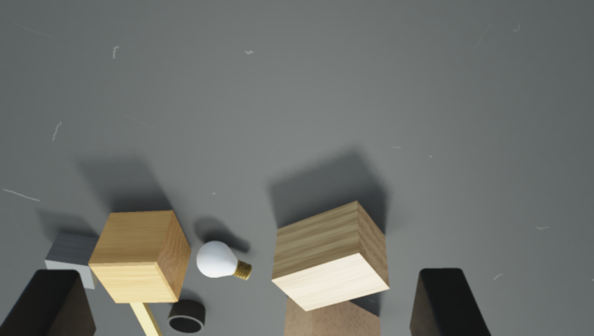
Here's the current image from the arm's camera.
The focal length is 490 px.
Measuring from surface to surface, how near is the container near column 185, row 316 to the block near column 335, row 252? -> 4.4 inches
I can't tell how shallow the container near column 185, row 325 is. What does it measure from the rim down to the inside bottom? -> 0.5 inches
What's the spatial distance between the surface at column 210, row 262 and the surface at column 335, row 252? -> 3.6 inches
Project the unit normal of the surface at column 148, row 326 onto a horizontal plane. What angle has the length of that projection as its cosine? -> 89°
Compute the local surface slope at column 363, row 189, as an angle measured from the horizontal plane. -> 0°
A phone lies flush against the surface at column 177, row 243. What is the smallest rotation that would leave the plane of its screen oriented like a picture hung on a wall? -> 0°
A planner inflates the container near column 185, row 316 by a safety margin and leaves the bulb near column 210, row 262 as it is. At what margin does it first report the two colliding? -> 2.7 inches
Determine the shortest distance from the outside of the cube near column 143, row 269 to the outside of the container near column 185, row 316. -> 2.6 inches
